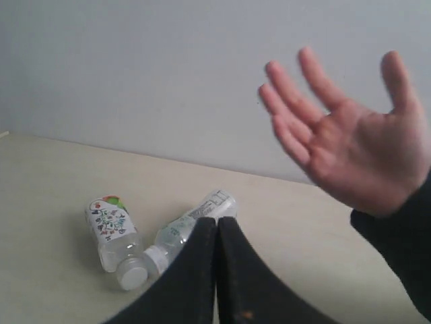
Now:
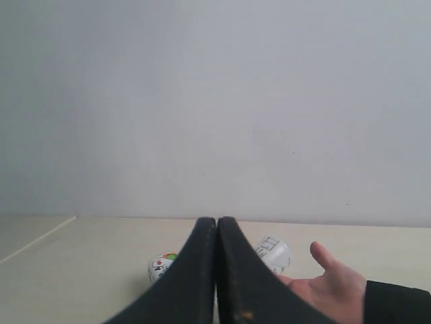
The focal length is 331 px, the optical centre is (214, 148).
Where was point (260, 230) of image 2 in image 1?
[210, 177]
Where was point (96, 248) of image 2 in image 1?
[29, 174]
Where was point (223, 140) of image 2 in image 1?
[184, 76]
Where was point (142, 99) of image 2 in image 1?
[92, 9]
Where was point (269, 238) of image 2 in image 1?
[218, 192]
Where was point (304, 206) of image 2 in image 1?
[258, 158]
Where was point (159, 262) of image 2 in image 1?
[98, 206]
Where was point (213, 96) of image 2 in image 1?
[178, 23]
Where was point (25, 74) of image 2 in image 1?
out of view
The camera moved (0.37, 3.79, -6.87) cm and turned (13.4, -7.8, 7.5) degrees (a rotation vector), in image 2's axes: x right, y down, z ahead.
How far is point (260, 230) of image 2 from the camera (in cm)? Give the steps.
Match in image 1: (210, 177)
Lens distortion: small
With the camera's turn undone = (210, 177) rotated by (-13.4, 7.8, -7.5) degrees = (266, 256)
Disparity in y = 256 - 230 = 26 px
Pixels from centre = 256 - 148 = 108 px
Depth = (focal length * move down - pixels from centre * move ahead) / disparity = (331 * 3.79 - 108 * (-6.87)) / 26 = (1254.49 - (-741.96)) / 26 = 1996.45 / 26 = 76.8 cm
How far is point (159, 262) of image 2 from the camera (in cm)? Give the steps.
Match in image 1: (98, 206)
Lens distortion: small
With the camera's turn undone = (98, 206) rotated by (-13.4, 7.8, -7.5) degrees = (154, 300)
Disparity in y = 300 - 262 = 38 px
Pixels from centre = 300 - 148 = 152 px
Depth = (focal length * move down - pixels from centre * move ahead) / disparity = (331 * 3.79 - 152 * (-6.87)) / 38 = (1254.49 - (-1044.24)) / 38 = 2298.73 / 38 = 60.5 cm
